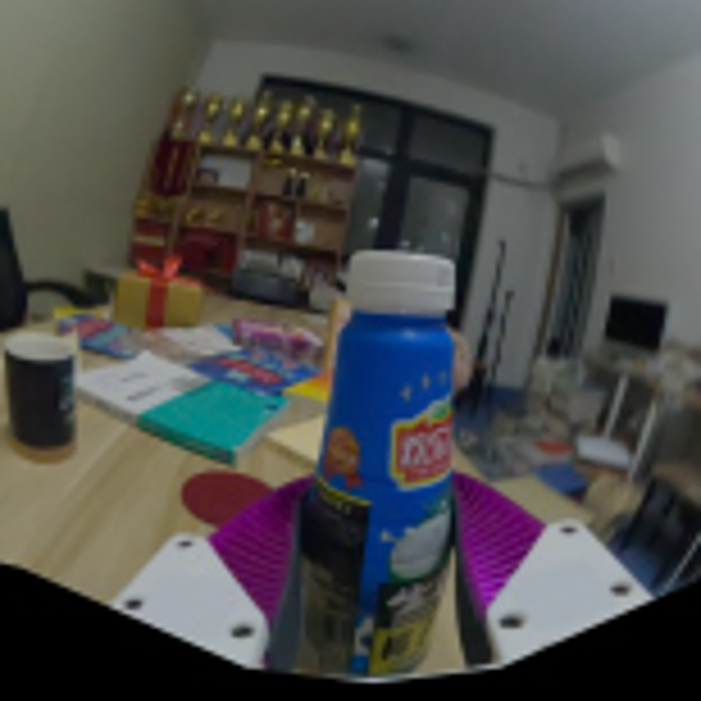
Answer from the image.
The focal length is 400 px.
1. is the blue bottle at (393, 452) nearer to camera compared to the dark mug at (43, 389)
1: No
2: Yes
2
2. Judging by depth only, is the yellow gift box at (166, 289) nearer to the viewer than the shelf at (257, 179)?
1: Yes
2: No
1
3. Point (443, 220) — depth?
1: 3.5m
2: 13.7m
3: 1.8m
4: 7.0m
1
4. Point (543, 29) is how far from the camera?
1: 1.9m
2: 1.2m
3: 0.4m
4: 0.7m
1
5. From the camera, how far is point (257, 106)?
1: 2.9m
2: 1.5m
1
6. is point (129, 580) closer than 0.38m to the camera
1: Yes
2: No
1
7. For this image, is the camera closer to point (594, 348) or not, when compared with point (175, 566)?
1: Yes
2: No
2
